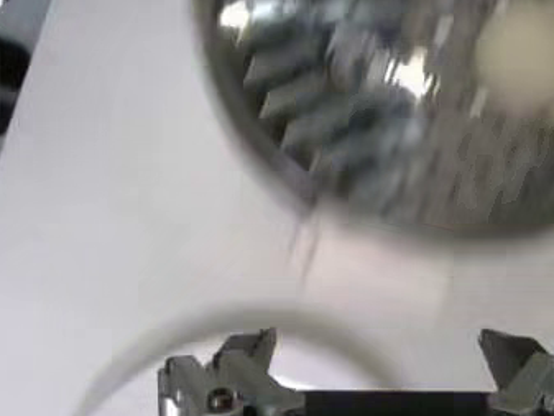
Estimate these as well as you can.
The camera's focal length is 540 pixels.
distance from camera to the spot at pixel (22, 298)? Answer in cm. 47 cm
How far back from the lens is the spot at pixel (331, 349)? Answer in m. 0.47 m
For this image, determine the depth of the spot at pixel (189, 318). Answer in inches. 19 in
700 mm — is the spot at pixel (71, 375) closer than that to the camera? yes
